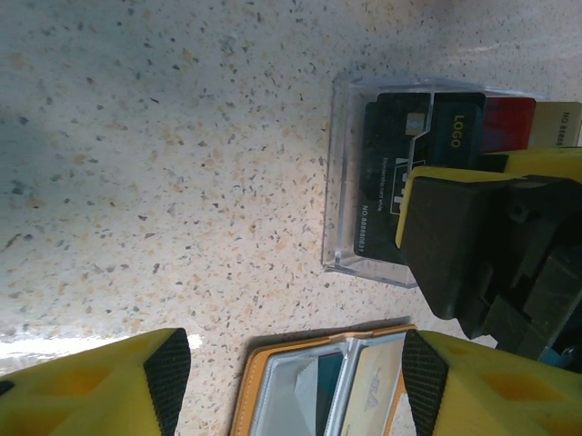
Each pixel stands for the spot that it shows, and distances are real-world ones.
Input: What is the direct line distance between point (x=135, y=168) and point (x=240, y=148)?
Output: 4.5 centimeters
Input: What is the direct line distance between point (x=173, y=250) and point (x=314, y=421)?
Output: 14.3 centimeters
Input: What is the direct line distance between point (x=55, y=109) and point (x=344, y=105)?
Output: 13.2 centimeters
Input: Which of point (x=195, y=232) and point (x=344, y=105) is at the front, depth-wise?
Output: Point (x=195, y=232)
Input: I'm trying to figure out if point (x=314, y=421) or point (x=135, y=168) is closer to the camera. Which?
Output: Point (x=135, y=168)
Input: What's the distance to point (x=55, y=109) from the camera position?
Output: 11.1 centimeters
